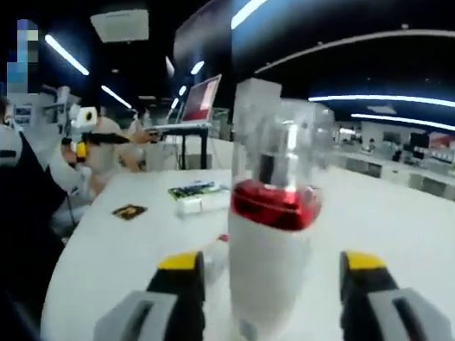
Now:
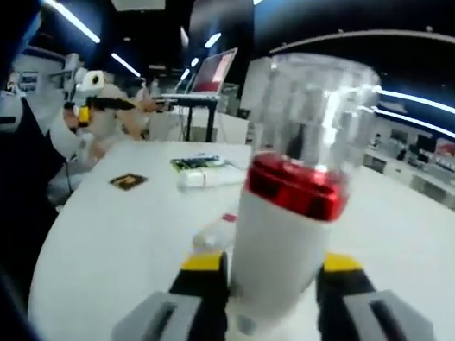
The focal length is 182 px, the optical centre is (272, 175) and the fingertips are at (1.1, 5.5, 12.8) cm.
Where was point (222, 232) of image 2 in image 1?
[219, 251]
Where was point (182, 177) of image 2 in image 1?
[180, 205]
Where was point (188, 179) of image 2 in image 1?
[186, 206]
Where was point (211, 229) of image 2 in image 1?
[209, 249]
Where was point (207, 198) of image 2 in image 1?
[205, 222]
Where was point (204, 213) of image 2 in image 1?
[202, 236]
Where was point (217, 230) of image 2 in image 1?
[214, 250]
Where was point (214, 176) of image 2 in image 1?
[211, 201]
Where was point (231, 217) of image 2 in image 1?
[226, 237]
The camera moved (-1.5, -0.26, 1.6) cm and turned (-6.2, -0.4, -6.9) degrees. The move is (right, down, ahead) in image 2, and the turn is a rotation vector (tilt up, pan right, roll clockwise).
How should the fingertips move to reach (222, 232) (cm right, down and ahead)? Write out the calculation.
Same point in image 1: (219, 251)
Lens distortion: too large to triangulate
Depth ≈ 16.9 cm
Right of the camera ≈ -5.0 cm
Down from the camera ≈ 5.6 cm
From the fingertips = (right, down, depth) - fingertips = (-5.0, 5.6, 16.9) - (1.1, 5.5, 12.8) = (-6.1, 0.1, 4.1) cm
Between the fingers? no
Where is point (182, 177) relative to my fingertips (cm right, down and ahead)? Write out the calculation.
Same point in image 1: (180, 205)
Lens distortion: too large to triangulate
Depth ≈ 29.7 cm
Right of the camera ≈ -16.1 cm
Down from the camera ≈ 0.3 cm
From the fingertips = (right, down, depth) - fingertips = (-16.1, 0.3, 29.7) - (1.1, 5.5, 12.8) = (-17.2, -5.2, 16.9) cm
Between the fingers? no
